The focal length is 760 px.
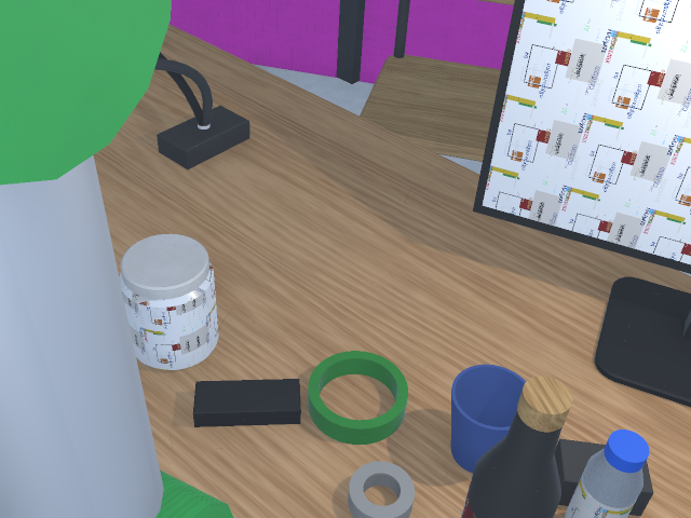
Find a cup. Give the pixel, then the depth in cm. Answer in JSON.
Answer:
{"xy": [486, 406], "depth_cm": 70.6}

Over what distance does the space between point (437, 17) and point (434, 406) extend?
214.3cm

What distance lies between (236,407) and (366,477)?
137 mm

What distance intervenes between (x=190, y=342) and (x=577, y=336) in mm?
412

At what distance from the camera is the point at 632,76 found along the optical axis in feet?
2.207

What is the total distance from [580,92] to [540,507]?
384 millimetres

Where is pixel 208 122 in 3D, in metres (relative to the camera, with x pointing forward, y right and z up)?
(1.050, -0.188, 0.188)

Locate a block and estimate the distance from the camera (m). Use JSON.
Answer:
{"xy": [247, 403], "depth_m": 0.710}

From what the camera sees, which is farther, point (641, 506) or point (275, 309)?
point (275, 309)

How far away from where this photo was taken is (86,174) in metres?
0.262

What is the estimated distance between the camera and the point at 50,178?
21.8 centimetres

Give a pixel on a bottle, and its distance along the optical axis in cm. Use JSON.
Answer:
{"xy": [611, 478], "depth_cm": 57.6}

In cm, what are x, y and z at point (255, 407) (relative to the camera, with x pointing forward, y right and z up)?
(70.6, -8.3, -13.7)

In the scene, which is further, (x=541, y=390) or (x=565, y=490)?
(x=565, y=490)

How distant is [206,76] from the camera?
4.067ft

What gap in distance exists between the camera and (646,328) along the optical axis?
830 mm

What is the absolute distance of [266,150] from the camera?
1080 millimetres

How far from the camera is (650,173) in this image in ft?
2.358

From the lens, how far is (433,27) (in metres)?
2.664
